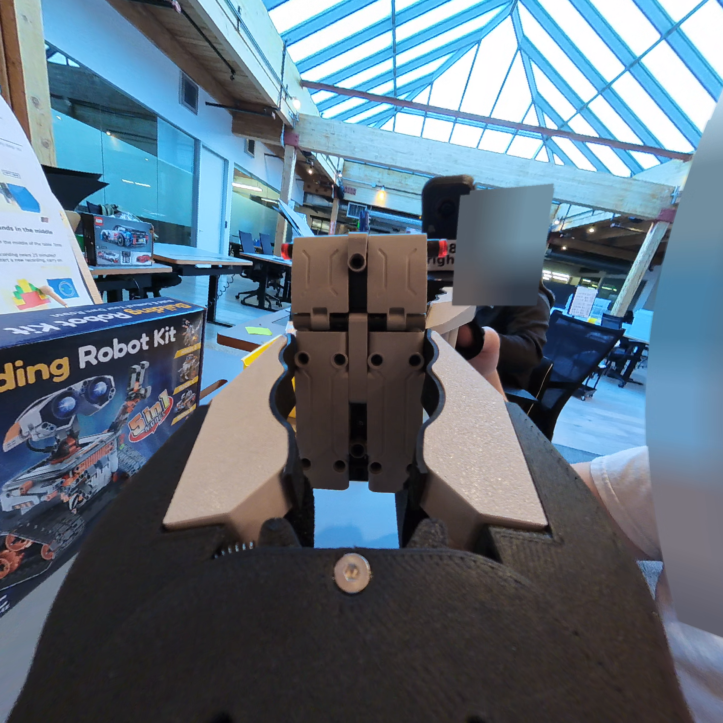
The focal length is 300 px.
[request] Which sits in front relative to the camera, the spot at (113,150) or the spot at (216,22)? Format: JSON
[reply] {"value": "spot at (216,22)"}
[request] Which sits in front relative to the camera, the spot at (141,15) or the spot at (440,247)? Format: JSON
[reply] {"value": "spot at (440,247)"}
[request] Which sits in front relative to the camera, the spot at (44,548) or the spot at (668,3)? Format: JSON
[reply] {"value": "spot at (44,548)"}
